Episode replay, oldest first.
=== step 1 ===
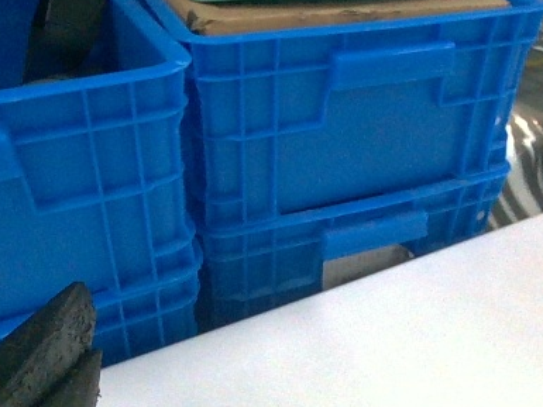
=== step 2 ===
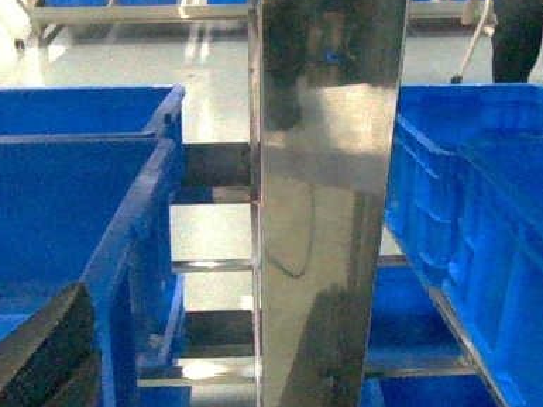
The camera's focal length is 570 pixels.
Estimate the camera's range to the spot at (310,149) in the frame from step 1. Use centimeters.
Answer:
45.2 centimetres
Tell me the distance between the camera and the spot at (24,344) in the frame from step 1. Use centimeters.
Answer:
8.3 centimetres
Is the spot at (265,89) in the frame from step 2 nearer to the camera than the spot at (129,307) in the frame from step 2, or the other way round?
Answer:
The spot at (265,89) in the frame from step 2
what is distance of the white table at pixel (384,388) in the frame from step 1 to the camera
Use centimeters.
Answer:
39.4 centimetres
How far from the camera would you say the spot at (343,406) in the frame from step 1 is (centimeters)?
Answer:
38.2 centimetres
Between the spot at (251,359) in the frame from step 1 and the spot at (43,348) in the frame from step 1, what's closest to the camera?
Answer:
The spot at (43,348) in the frame from step 1
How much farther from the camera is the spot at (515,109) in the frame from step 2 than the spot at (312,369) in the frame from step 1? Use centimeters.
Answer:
59.6 centimetres
